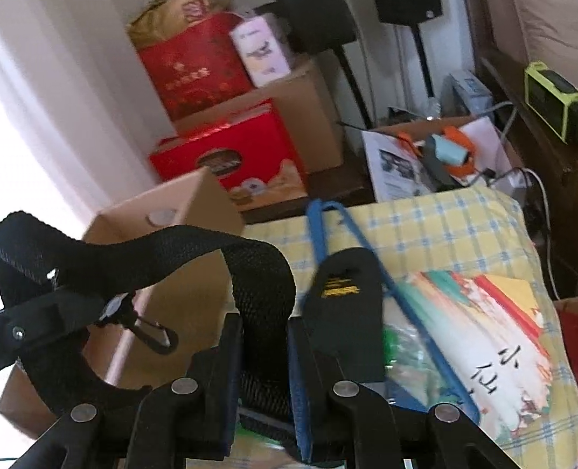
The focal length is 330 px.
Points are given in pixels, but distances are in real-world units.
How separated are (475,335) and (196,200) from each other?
13.22 inches

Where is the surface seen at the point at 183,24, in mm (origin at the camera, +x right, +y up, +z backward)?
(-234, 488, -623)

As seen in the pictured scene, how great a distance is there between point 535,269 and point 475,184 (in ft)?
1.36

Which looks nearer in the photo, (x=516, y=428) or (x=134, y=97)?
(x=516, y=428)

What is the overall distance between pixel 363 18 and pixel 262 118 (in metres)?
0.56

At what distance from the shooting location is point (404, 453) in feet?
0.21

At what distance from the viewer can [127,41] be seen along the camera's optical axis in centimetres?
62.7

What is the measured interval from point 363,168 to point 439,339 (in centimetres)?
60.6

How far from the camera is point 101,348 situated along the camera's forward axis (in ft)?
1.34

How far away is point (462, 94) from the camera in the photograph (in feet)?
2.72

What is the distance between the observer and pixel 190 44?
0.65 m

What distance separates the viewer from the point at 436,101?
811 mm

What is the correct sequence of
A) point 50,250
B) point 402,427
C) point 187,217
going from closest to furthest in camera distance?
point 402,427 → point 50,250 → point 187,217

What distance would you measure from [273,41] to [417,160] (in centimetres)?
43.4

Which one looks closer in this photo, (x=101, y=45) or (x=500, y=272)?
(x=500, y=272)

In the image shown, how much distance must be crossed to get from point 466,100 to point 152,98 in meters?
0.86

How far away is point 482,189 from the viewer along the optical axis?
376 millimetres

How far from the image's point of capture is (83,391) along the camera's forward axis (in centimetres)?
10.9

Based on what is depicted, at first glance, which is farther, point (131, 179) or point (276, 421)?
point (131, 179)

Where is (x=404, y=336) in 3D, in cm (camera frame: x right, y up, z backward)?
(10.9, -9.5, -28.6)

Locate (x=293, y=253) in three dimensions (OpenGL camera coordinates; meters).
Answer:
(0.006, -0.024, -0.421)

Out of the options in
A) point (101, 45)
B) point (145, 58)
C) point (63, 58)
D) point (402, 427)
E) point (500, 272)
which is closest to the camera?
point (402, 427)

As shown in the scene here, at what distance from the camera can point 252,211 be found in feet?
2.71
